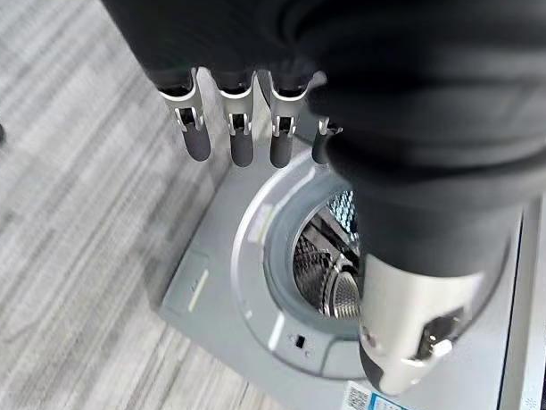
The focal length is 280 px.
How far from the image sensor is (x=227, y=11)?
0.060 metres

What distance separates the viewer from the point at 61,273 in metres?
0.552

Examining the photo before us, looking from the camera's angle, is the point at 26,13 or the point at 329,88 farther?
the point at 26,13

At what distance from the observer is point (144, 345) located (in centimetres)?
66.3

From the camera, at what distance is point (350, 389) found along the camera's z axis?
0.350 meters

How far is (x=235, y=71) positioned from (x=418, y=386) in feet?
1.266

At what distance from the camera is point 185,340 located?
2.432 feet

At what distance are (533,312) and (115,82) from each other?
2.644ft

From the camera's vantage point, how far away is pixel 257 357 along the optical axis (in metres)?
0.453

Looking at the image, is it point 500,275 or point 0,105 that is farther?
point 0,105

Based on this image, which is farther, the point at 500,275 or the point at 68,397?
the point at 68,397

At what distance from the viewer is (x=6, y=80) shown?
497 millimetres

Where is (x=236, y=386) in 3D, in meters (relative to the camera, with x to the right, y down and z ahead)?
(-0.118, 0.595, 0.876)

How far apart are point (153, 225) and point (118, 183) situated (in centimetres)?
12.3

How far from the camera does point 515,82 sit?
4.3cm

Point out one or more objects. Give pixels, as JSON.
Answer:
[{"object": "drum", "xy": [331, 272]}]

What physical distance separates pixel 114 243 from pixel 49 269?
0.122 m

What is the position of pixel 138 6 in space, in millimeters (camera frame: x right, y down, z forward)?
(-30, -44, 65)
